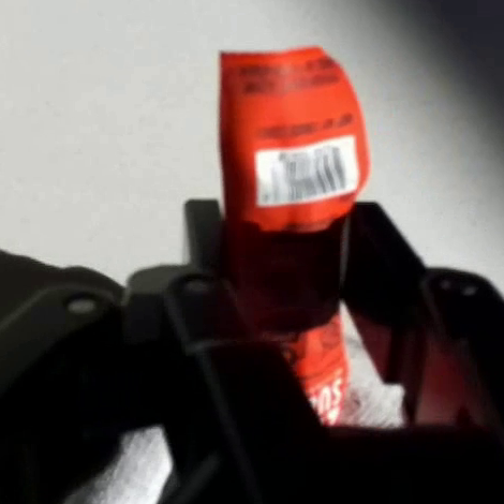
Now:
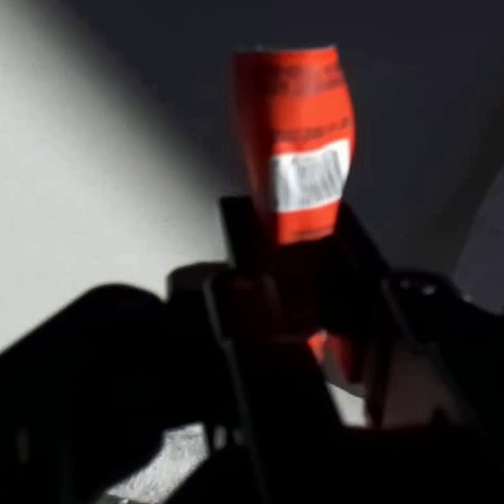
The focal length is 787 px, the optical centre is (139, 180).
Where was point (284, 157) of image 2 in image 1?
moved
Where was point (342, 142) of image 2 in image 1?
moved
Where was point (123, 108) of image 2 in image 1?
out of view
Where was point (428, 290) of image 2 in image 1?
on the gripper
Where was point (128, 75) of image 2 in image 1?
out of view
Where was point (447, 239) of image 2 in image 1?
out of view
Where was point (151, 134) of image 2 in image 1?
out of view
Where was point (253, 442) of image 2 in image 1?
on the gripper
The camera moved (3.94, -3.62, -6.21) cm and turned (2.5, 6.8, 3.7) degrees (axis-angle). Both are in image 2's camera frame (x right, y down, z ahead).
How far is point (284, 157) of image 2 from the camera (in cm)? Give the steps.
Same point in image 1: it moved, so can't triangulate
Estimated depth ≈ 14.0 cm
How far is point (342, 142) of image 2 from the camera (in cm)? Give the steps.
Same point in image 1: it moved, so can't triangulate
Estimated depth ≈ 14.4 cm
